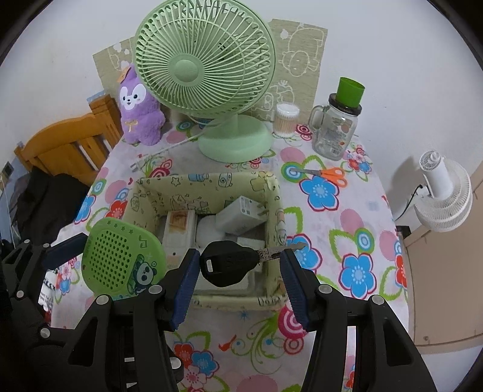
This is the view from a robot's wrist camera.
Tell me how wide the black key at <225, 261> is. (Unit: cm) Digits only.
3.2
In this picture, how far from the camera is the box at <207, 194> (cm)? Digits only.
25.4
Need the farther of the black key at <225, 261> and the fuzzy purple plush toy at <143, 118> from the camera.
fuzzy purple plush toy
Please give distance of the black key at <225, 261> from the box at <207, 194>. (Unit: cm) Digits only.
15.0
